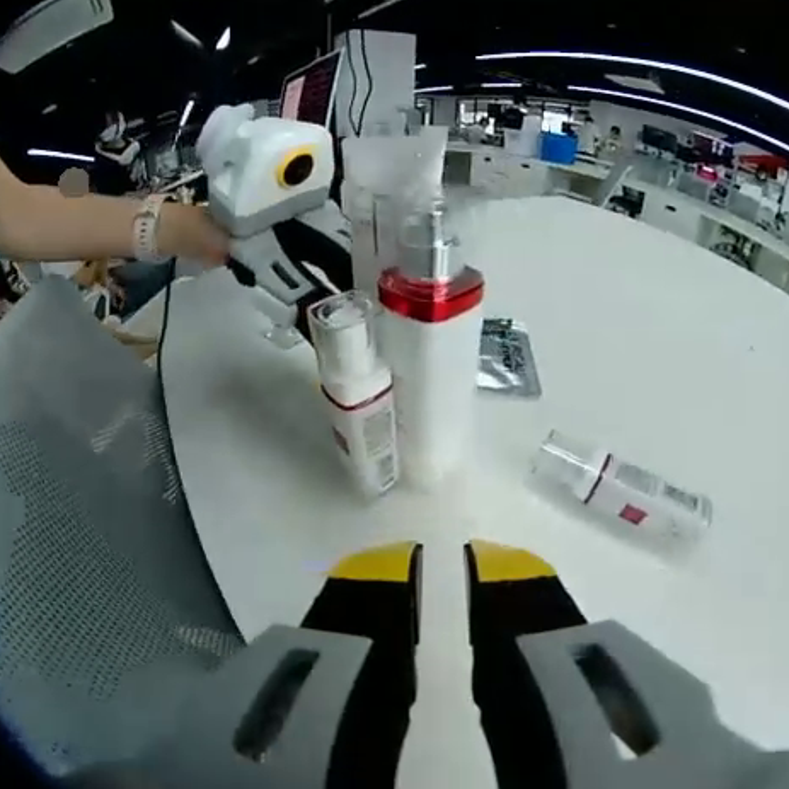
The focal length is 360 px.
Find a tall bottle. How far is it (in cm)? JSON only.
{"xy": [428, 367], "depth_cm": 15.3}
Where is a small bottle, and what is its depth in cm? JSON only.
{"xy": [357, 401], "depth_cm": 15.2}
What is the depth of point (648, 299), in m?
0.443
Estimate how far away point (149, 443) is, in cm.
22.5
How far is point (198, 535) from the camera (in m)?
0.174
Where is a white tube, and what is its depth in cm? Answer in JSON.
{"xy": [377, 188], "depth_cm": 13.9}
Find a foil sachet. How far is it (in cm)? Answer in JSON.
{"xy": [505, 353], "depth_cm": 32.3}
